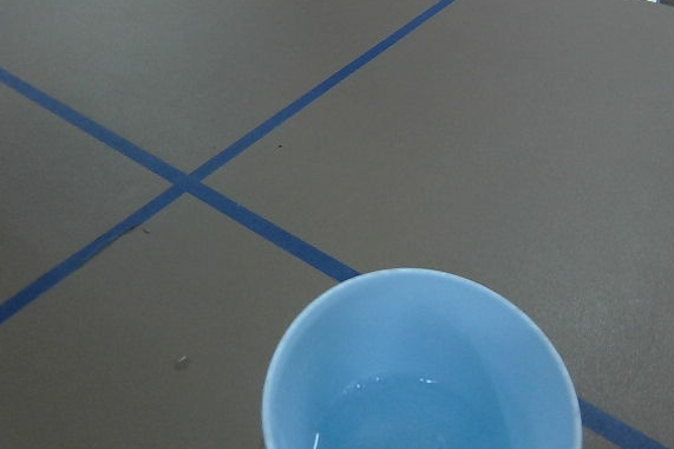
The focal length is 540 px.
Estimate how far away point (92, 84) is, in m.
0.389
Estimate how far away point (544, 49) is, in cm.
41.7
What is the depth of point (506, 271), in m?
0.264
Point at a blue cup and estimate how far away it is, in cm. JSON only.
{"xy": [411, 379], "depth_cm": 19.1}
